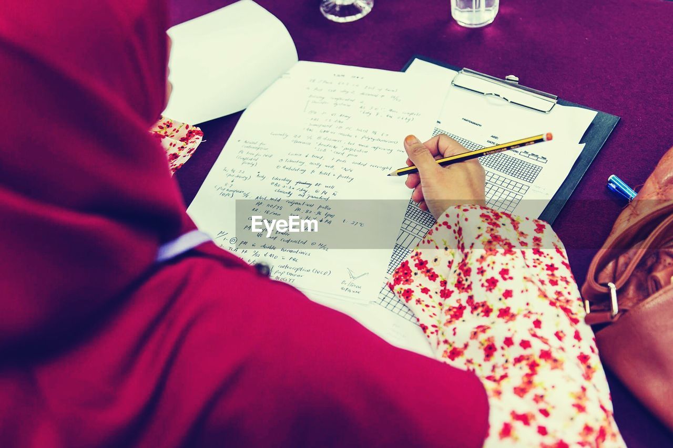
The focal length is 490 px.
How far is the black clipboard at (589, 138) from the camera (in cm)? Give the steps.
Endpoints: (409, 60), (586, 173)
Real size: about 29.8 cm
Apparent size = sqrt((586 - 409)^2 + (173 - 60)^2) = 210 px
Distance from the camera = focal length * real size / apparent size = 490 * 29.8 / 210 = 69.5 cm
